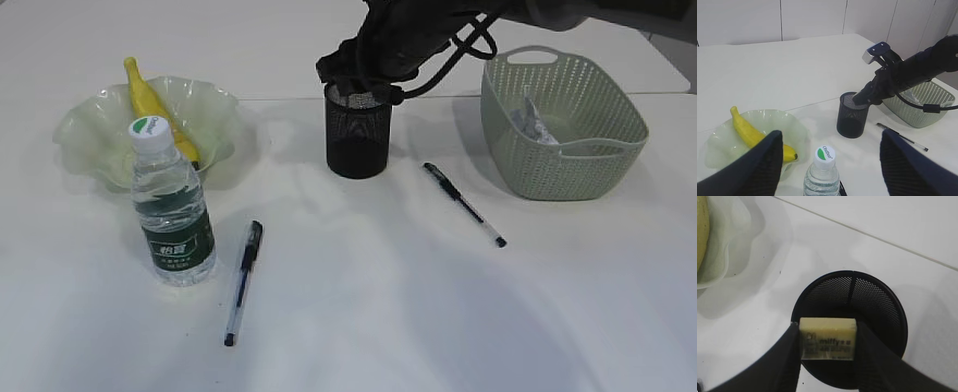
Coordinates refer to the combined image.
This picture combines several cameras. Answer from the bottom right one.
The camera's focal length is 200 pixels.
- Tell me how wide the pale eraser @ <828, 338> is.
- 2.9 cm
- Need depth of the pale eraser @ <828, 338> from the camera.
- 10.6 cm
